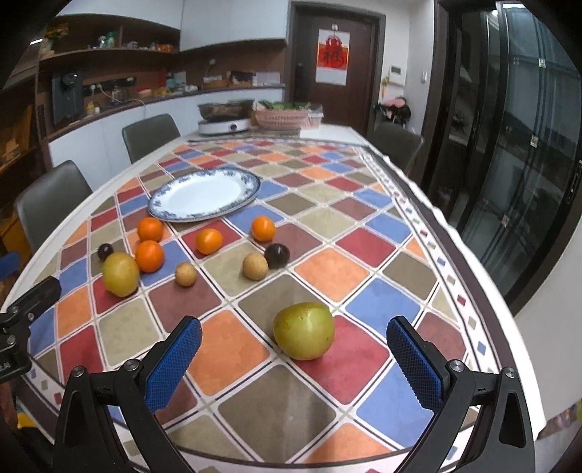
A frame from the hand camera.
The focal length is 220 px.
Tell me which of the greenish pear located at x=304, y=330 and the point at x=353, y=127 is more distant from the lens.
the point at x=353, y=127

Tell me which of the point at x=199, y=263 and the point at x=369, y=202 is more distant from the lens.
the point at x=369, y=202

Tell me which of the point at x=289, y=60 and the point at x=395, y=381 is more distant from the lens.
the point at x=289, y=60

